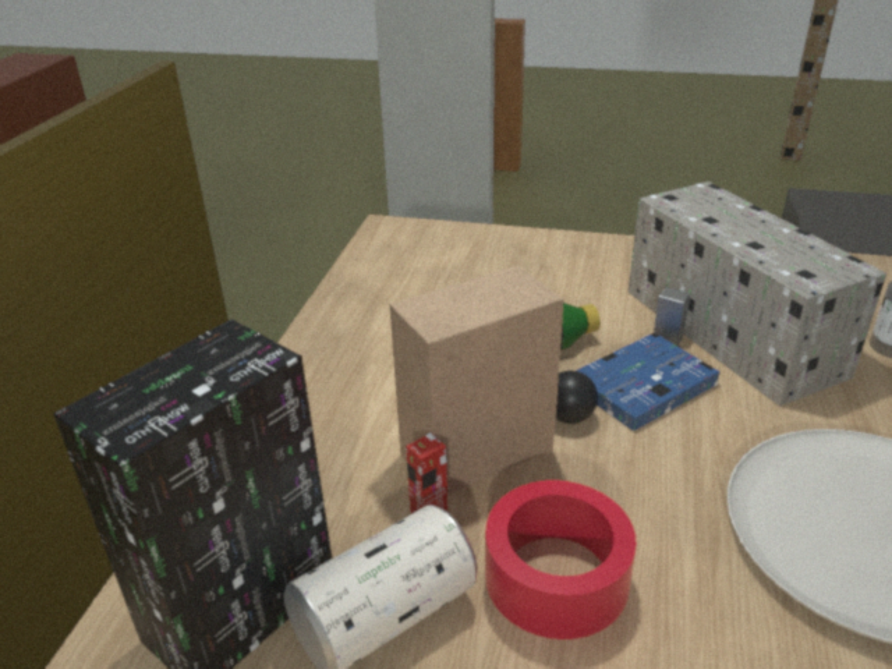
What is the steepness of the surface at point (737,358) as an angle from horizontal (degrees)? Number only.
90

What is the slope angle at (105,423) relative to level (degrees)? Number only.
0

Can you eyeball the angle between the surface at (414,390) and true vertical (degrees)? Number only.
0

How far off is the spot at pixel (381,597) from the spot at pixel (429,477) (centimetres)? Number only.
11.7

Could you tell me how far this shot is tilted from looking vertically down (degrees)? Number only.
56

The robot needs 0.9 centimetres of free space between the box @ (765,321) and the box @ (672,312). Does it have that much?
Nope

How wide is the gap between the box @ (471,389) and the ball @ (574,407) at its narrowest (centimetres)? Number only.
1.5

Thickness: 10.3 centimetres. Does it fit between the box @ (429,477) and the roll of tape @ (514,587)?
Nope

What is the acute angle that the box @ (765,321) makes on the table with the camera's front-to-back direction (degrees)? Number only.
25

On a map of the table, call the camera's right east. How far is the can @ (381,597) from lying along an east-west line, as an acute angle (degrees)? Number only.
37

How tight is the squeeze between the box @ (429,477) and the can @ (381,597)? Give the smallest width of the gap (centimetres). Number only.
2.1

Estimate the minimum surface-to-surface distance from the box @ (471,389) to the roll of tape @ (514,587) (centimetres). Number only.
6.2

